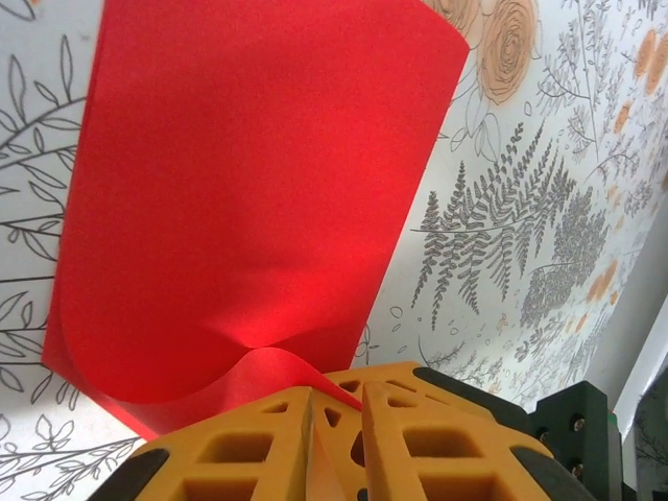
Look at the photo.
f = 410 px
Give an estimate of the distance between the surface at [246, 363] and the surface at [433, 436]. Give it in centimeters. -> Roughly 6.1 cm.
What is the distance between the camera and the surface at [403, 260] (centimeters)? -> Roughly 15.4 cm.
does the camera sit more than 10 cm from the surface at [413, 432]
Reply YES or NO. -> NO
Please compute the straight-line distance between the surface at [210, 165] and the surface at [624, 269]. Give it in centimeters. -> About 52.9 cm apart.
